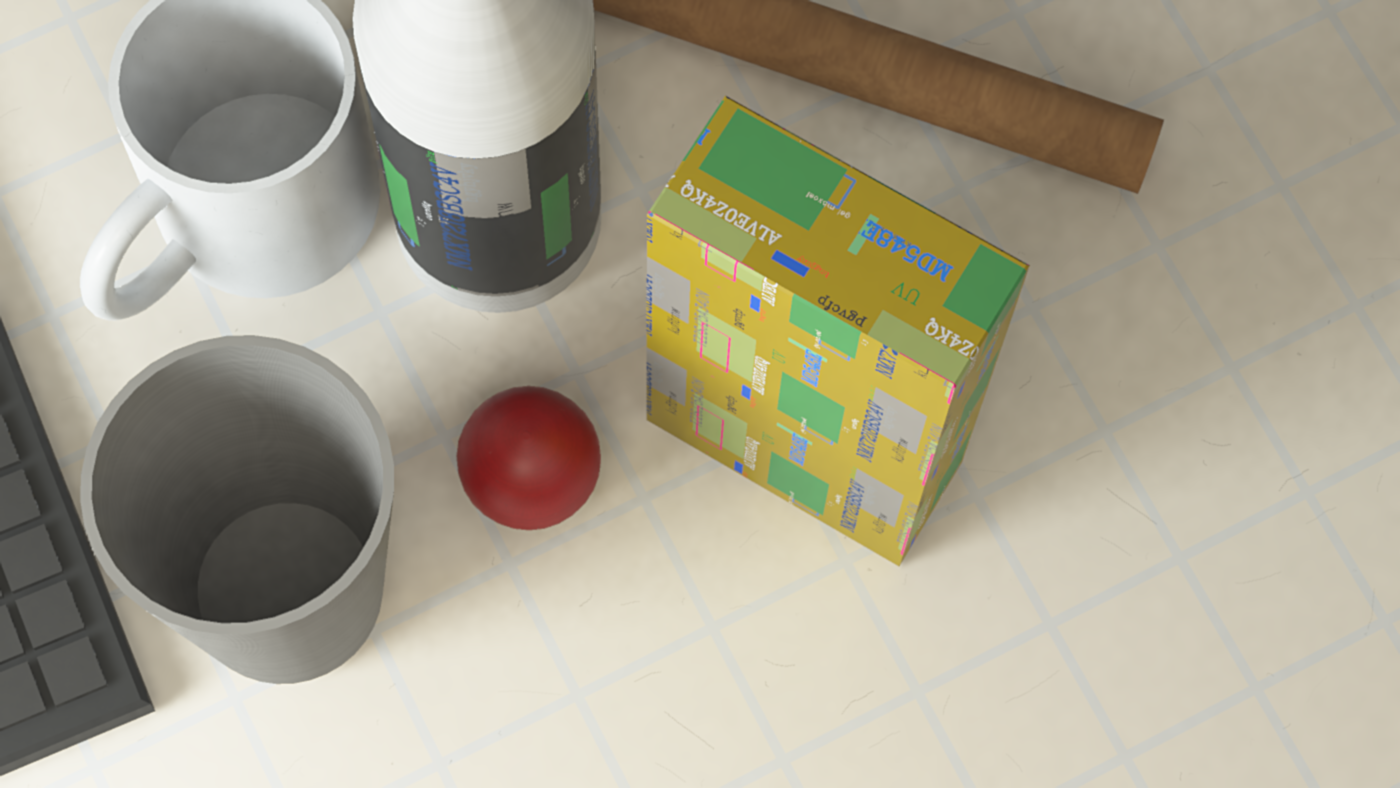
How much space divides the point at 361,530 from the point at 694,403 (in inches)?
4.28

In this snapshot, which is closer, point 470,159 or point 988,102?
point 470,159

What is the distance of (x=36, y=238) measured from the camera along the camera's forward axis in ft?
3.061

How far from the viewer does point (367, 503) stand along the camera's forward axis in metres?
0.856

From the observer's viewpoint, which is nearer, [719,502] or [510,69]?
[510,69]

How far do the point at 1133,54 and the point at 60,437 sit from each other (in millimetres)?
366

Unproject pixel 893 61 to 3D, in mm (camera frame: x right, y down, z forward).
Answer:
(61, -105, 930)

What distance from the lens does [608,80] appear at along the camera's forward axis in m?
0.954

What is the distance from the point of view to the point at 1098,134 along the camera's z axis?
0.924 m

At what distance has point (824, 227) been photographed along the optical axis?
2.472ft

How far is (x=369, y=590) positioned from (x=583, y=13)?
173mm

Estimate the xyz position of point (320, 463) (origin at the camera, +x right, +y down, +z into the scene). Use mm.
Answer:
(-112, 21, 867)

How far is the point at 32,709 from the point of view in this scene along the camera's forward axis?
34.14 inches

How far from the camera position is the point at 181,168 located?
937 mm

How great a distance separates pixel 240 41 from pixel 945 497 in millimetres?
260

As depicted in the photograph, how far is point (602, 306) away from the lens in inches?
36.57

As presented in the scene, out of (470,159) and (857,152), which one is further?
(857,152)
